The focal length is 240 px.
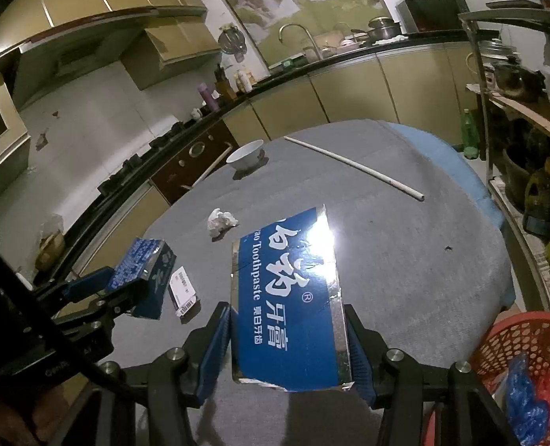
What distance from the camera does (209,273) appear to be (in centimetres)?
39.6

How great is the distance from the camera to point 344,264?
0.911 feet

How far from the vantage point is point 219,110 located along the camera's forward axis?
1.211 metres

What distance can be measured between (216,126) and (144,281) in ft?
3.782

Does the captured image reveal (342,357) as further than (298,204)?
No

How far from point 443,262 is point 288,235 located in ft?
0.625

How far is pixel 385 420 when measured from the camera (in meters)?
0.044

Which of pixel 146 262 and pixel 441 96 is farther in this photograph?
pixel 441 96

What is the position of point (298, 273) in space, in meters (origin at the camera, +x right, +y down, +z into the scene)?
(0.010, 0.023, 0.107)

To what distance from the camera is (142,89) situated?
135.8 centimetres

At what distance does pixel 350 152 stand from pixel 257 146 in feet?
0.835

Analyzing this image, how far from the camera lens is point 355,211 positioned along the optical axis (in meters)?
0.341

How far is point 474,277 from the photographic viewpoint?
0.559 feet

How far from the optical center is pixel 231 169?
2.584 ft

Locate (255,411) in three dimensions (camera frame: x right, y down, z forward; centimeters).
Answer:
(-2.1, 18.3, 18.3)

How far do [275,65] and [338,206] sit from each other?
6.376ft

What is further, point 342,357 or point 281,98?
point 281,98

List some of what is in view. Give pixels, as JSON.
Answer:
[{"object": "red mesh basket", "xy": [534, 363]}]
